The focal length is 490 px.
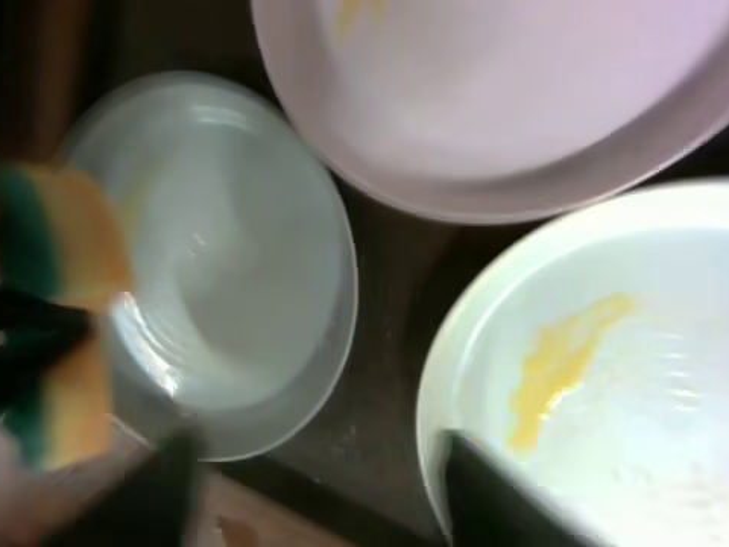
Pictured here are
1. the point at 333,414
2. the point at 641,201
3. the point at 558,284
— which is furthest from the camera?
the point at 333,414

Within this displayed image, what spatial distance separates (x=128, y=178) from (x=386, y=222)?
0.15 m

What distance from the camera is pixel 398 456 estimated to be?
0.769ft

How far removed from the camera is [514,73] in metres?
0.20

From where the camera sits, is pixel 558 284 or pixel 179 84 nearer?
pixel 558 284

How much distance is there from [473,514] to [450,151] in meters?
0.16

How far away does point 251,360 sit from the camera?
0.829 ft

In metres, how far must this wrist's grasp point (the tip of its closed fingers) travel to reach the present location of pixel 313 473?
0.17

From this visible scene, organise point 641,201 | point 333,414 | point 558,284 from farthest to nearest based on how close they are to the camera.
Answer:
point 333,414
point 558,284
point 641,201

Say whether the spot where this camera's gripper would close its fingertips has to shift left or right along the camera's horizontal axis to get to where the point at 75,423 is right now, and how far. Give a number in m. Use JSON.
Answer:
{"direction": "left", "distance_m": 0.113}

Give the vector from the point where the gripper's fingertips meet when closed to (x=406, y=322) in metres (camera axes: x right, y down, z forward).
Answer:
(0.028, -0.012, 0.132)

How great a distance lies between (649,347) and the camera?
0.20 m

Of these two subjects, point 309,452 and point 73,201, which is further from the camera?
point 309,452

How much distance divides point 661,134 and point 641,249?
41 mm

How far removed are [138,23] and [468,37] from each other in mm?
175

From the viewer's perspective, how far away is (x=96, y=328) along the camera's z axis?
198 mm

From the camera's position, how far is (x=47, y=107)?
27.9 cm

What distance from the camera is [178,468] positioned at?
74 mm

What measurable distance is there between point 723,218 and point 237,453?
0.747 ft

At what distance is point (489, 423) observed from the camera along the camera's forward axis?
21.8 centimetres

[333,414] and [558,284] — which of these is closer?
[558,284]

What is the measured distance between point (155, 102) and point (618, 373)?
0.25m

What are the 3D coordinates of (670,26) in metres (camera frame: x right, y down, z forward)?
(0.104, -0.084, 0.178)

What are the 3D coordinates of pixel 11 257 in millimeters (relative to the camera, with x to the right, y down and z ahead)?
(-141, -6, 182)

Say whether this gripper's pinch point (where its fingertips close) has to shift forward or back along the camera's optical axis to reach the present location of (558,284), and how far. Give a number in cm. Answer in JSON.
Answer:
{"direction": "forward", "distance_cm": 10.5}

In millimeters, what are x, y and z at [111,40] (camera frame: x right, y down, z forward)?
(-140, -129, 258)

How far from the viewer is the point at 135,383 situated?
27.9cm
